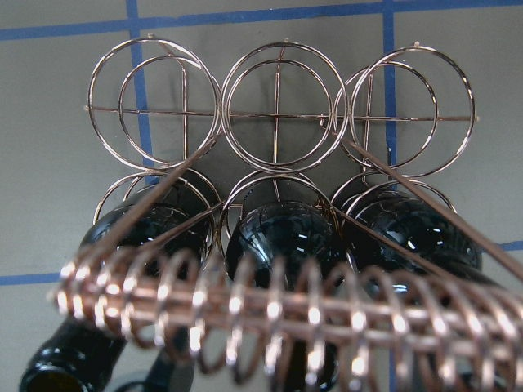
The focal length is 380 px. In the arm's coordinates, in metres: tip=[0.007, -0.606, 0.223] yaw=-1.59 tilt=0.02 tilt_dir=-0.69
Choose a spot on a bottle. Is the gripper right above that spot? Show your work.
Bottle: at (77, 359)
Spot straight below the gripper: (291, 332)
Offset right in the image ≈ -0.075 m
Offset up in the image ≈ 0.007 m (as if seen from straight overhead; perspective puts the point's pixel below the landing spot)
Image right, in the arm's axes = (cos(yaw), sin(yaw)) = (cos(-1.59), sin(-1.59)) = (-0.019, -1.000)
Image up, in the arm's axes = (-sin(yaw), cos(yaw)) = (1.000, -0.019)
Move = offset right × image right + offset up × image up = -0.075 × (-0.019, -1.000) + 0.007 × (1.000, -0.019) = (0.008, 0.075) m
Goal = tip + move = (0.007, -0.606) + (0.008, 0.075) = (0.015, -0.531) m
Length of the move = √(0.008² + 0.075²) = 0.075 m
Lined up (within 0.02 m)? 0.075 ≥ 0.02, so no
